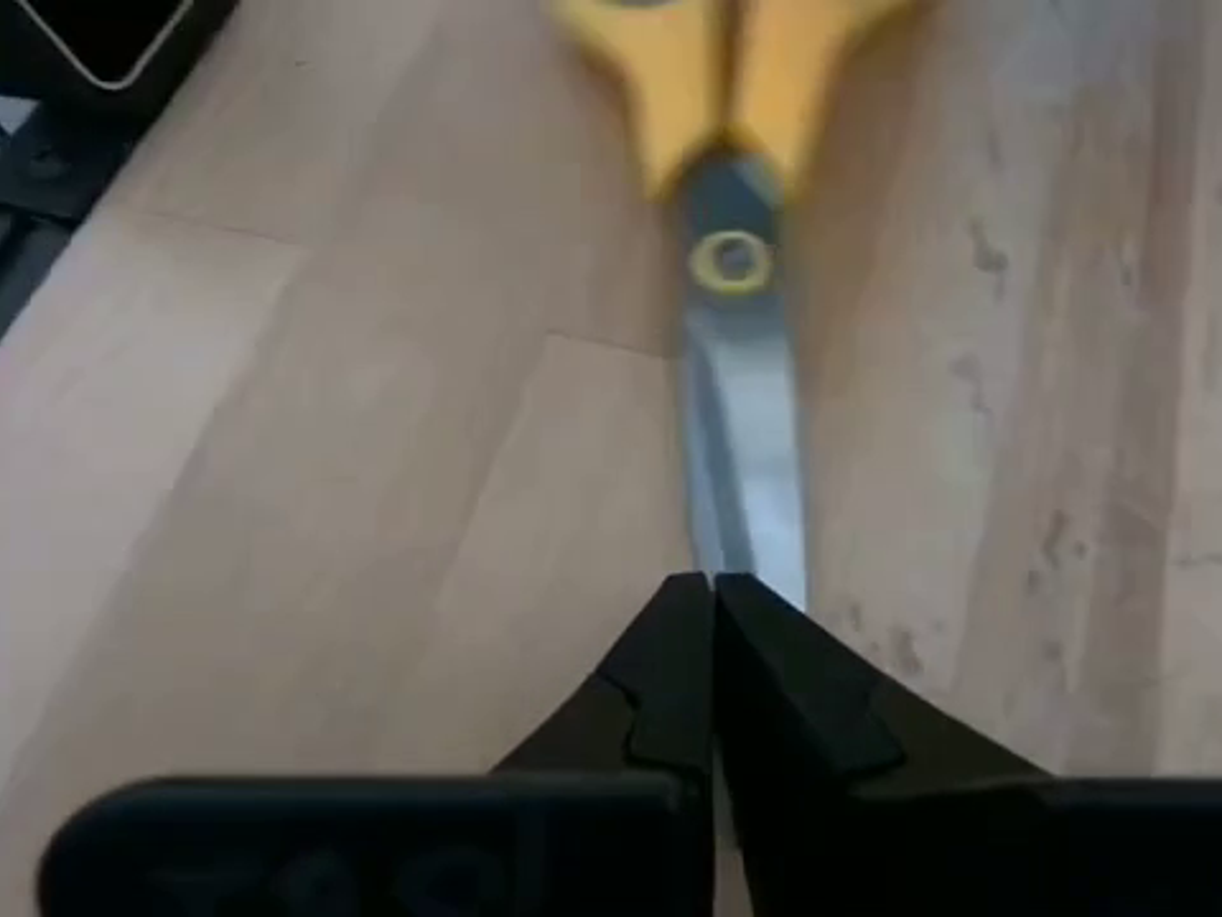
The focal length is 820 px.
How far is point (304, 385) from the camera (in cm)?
12.7
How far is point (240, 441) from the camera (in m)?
0.124
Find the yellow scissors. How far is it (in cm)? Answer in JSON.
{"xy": [719, 136], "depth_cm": 13.2}
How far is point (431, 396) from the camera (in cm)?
12.5
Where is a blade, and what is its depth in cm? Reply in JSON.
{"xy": [742, 444], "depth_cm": 11.5}
